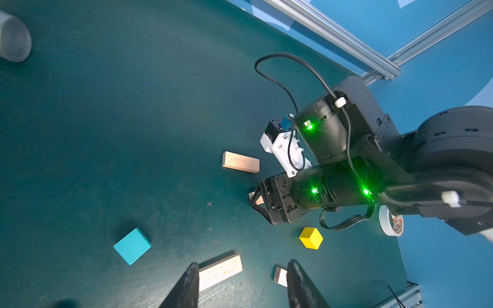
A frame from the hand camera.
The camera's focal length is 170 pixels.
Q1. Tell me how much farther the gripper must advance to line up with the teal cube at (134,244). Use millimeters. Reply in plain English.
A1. For the fingertips to be even with the teal cube at (134,244), the arm must advance 95 mm.

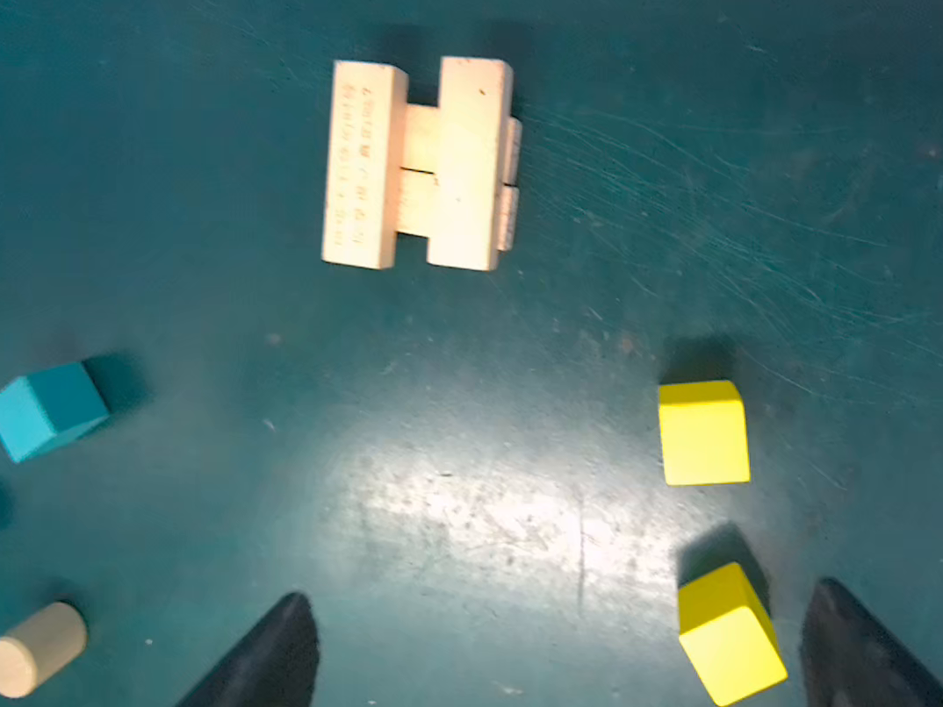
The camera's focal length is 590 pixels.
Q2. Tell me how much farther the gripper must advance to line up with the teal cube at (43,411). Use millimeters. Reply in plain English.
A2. For the fingertips to be even with the teal cube at (43,411), the arm must advance 162 mm.

